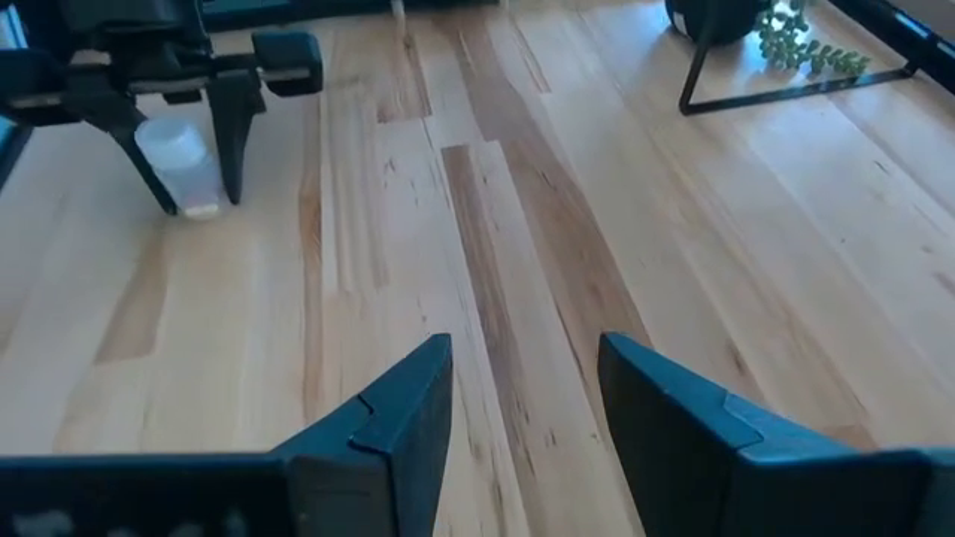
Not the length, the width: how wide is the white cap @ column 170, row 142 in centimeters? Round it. 3
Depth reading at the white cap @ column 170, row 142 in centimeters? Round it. 27
